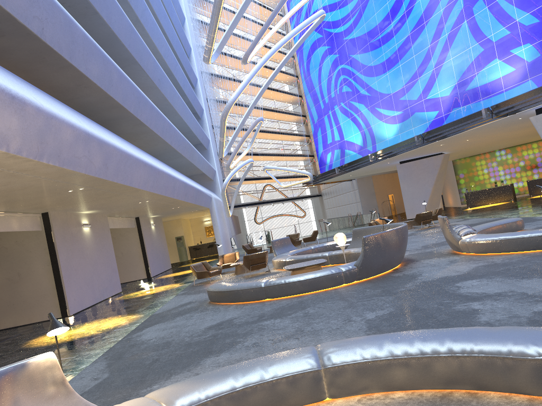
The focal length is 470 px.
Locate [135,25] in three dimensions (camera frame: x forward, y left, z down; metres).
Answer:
(21.44, 6.20, -8.87)

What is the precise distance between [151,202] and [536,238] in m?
14.2

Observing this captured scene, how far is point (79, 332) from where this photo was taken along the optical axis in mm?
11345

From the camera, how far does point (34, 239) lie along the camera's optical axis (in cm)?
1509

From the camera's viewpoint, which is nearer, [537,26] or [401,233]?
[401,233]

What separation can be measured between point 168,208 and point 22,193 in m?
13.6

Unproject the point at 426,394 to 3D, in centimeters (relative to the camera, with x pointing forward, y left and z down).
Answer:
(398, -132, 149)

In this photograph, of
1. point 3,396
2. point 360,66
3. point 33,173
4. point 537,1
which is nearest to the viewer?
point 3,396

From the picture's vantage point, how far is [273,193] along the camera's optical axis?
166ft

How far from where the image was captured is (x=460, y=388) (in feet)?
12.5

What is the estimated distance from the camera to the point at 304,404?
413 centimetres

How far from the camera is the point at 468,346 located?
380 cm

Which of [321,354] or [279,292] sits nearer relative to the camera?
[321,354]

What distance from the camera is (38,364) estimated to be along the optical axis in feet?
12.4

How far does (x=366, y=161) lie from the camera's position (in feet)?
105

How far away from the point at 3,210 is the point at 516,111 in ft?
64.0

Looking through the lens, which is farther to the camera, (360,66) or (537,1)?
(360,66)

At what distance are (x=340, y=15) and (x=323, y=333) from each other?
31.2 meters

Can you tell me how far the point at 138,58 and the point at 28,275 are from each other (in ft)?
28.5

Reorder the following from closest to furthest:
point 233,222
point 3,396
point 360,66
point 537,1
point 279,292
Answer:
point 3,396, point 279,292, point 537,1, point 360,66, point 233,222

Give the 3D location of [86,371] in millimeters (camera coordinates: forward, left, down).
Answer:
(7193, 2836, 2339)

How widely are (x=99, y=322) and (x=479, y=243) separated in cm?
969

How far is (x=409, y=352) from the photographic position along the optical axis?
13.1ft
